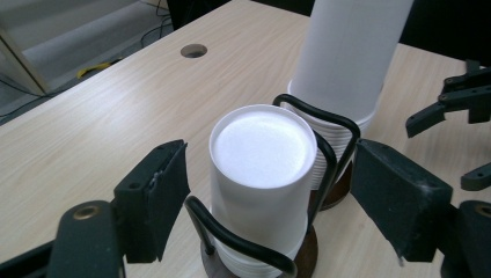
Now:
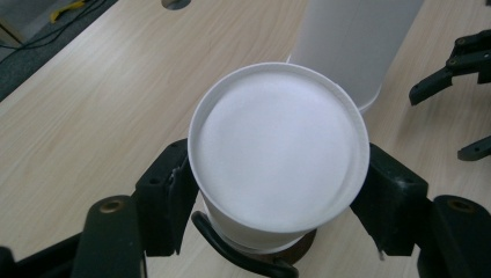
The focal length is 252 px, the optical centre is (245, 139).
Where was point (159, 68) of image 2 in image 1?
[168, 102]
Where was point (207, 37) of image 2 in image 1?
[217, 81]
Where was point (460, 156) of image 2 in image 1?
[463, 185]
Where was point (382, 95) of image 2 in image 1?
[380, 139]
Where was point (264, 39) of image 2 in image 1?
[268, 86]
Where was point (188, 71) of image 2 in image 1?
[195, 106]
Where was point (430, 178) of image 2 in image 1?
hidden
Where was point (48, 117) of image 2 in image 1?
[53, 135]
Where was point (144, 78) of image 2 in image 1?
[153, 109]
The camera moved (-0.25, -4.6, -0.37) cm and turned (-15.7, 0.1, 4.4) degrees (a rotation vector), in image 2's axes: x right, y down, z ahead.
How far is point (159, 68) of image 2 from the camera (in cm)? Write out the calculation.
In image 1: (168, 102)
Lens distortion: small
With the camera's turn undone = (168, 102) rotated by (15.7, -0.1, -4.4) degrees = (156, 33)
Parallax in y = 33 - 68 = -35 px
Pixels from centre = 33 - 139 = -106 px
Depth = (focal length × move down - pixels from centre × move ahead) / parallax = (252 × (-4.6) - (-106) × (-0.37)) / (-35) = (-1159.2 - 39.22) / (-35) = -1198.42 / (-35) = 34.2 cm
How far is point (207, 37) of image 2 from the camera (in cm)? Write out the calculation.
In image 1: (217, 81)
Lens distortion: small
With the camera's turn undone = (217, 81) rotated by (15.7, -0.1, -4.4) degrees = (206, 4)
Parallax in y = 4 - 37 = -33 px
Pixels from centre = 4 - 139 = -135 px
Depth = (focal length × move down - pixels from centre × move ahead) / parallax = (252 × (-4.6) - (-135) × (-0.37)) / (-33) = (-1159.2 - 49.95) / (-33) = -1209.15 / (-33) = 36.6 cm
